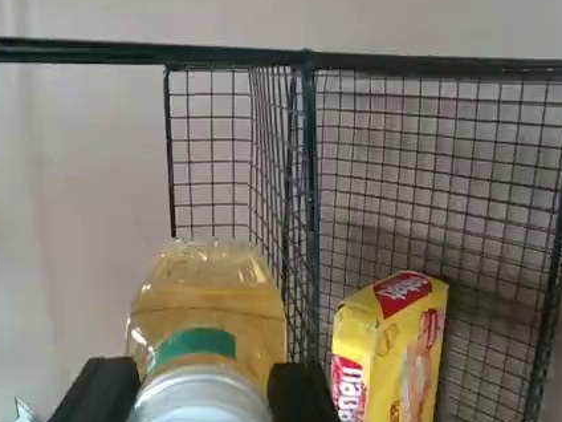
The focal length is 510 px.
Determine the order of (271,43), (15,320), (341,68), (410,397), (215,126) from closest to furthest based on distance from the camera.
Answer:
(341,68) → (410,397) → (271,43) → (215,126) → (15,320)

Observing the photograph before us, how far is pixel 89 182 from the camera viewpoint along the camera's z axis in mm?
650

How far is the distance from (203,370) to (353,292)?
0.323 m

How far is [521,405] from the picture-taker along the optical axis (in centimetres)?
36.3

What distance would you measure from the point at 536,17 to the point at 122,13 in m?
0.411

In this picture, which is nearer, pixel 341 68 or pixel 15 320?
pixel 341 68

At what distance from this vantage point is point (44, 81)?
675 millimetres

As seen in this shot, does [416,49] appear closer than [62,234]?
Yes

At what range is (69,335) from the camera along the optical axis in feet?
2.508

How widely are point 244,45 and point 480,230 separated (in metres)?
0.250

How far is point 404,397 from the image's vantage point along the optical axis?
1.169 ft

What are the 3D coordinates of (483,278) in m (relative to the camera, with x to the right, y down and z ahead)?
(0.139, 0.046, 0.363)

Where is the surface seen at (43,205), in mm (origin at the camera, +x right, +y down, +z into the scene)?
(-355, -9, 739)

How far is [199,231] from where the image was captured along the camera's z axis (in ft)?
1.754

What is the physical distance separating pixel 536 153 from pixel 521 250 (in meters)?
0.063

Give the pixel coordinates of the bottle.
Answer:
[207, 354]

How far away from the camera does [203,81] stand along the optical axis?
1.611ft

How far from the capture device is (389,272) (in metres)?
0.407
